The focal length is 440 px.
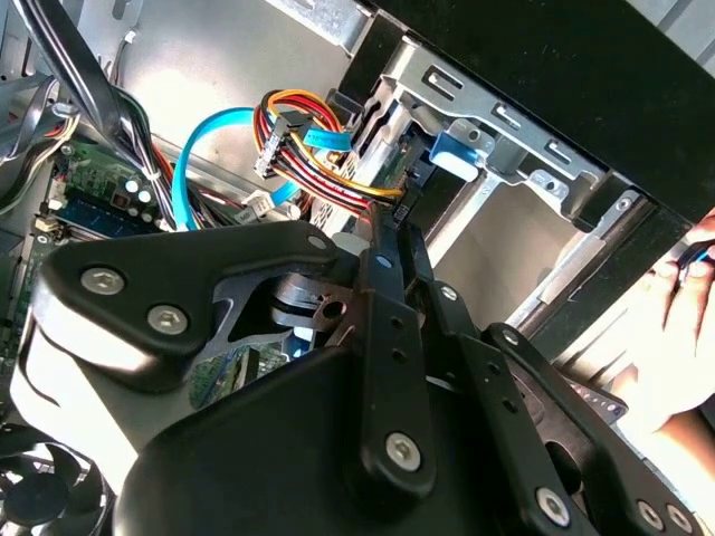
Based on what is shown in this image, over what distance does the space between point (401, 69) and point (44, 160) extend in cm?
25.6

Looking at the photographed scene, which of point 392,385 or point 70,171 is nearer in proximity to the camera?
point 392,385

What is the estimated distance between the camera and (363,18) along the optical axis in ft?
0.387

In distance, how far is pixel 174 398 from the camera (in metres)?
0.071

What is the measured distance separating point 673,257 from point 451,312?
340mm

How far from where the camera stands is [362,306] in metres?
0.098

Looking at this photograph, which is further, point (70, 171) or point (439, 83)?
point (70, 171)

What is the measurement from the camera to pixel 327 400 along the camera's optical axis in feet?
0.247

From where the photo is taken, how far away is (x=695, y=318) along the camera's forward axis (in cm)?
34.5

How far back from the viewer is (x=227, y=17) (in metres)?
0.262

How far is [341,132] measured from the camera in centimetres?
19.5

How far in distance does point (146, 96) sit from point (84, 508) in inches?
11.48

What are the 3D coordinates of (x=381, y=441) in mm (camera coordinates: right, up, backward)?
(4, -25, -64)

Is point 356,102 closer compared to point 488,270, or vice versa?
point 356,102

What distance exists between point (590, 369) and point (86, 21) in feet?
1.571

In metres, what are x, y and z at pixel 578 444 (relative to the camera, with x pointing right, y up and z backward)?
(0.047, -0.038, -0.093)

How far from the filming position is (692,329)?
1.148 feet

